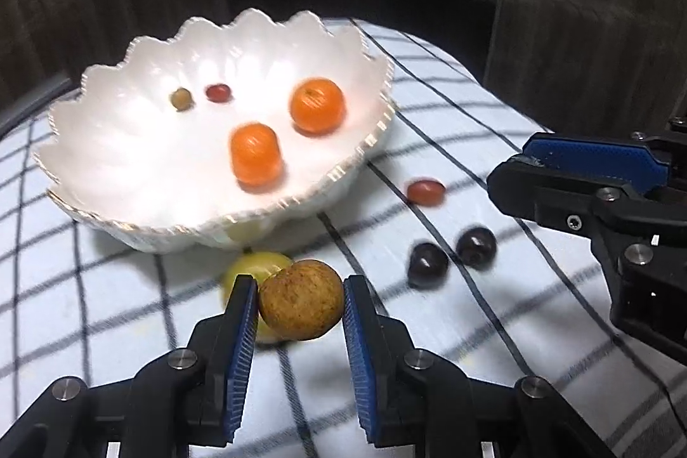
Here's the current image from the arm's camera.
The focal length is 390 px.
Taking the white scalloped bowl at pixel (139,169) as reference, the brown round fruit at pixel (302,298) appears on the right side in the photo.
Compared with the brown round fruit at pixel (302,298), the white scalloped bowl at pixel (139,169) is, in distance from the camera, farther.
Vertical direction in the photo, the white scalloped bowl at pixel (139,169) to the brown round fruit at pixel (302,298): down.
